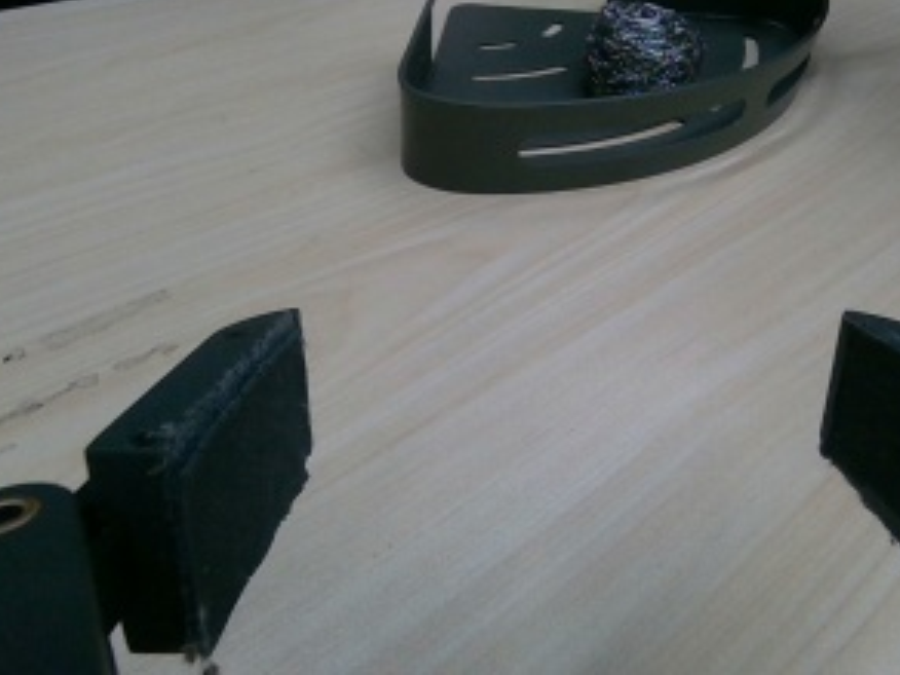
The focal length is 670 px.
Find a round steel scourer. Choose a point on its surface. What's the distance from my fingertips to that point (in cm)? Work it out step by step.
Where the fingertips would meet: at (565, 349), depth: about 11.4 cm
Round steel scourer: at (642, 41), depth: about 32.9 cm
Ahead = object depth - fingertip depth = 32.9 - 11.4 = 21.5 cm
Right of the fingertips: about 5.6 cm
Down from the fingertips: about -13.8 cm
Distance = sqrt(ahead^2 + right^2 + down^2) = sqrt(21.5^2 + 5.6^2 + (-13.8)^2) = 26.2 cm
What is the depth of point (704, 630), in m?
0.16
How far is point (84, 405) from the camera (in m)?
0.20
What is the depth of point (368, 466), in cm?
18.6
